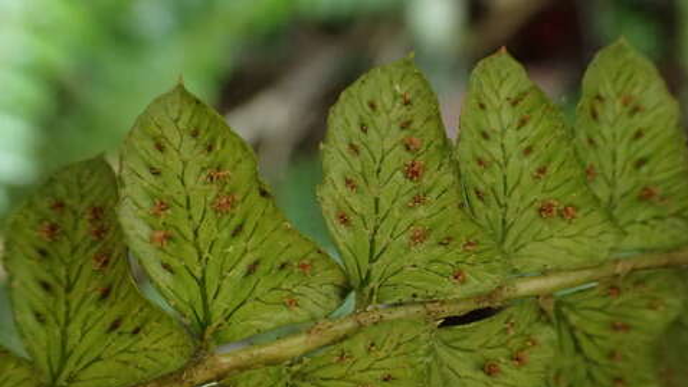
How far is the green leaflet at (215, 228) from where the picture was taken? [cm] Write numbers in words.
seven centimetres
